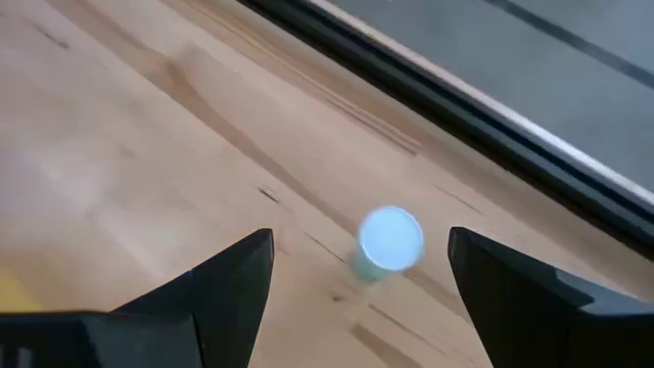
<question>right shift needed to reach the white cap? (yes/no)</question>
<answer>Yes</answer>
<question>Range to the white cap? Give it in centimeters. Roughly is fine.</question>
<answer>13 centimetres</answer>
